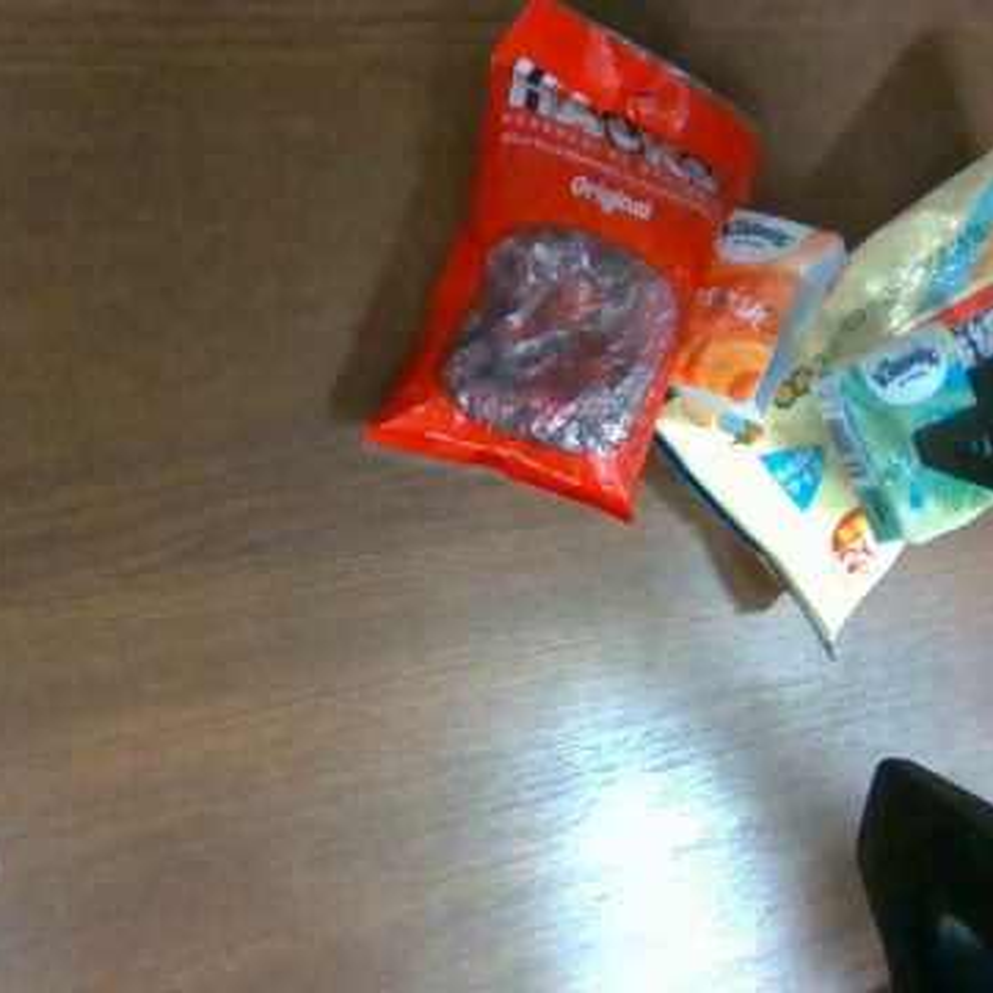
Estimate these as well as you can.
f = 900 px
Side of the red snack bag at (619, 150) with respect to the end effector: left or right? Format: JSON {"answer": "right"}
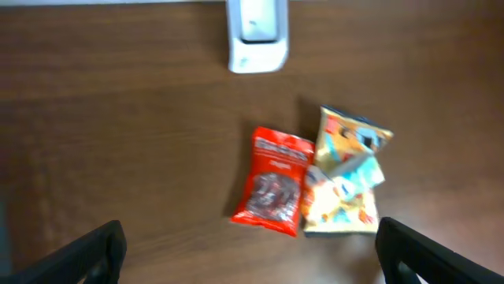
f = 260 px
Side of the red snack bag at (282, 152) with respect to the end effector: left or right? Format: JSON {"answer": "right"}
